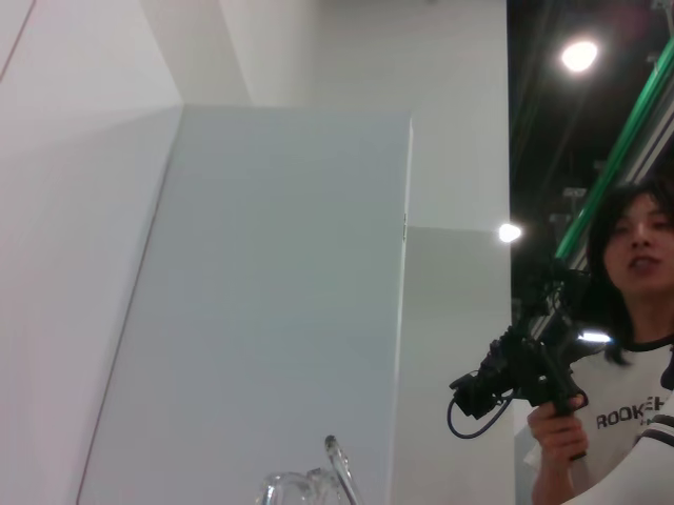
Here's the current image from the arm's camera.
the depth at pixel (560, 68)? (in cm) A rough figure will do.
410 cm
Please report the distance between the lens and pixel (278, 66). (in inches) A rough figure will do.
74 in
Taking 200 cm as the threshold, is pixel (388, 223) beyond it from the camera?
no
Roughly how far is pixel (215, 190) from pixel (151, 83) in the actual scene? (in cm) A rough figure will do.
18 cm
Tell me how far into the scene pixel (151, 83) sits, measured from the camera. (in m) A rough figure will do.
0.96 m
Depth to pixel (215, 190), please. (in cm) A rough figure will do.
99 cm
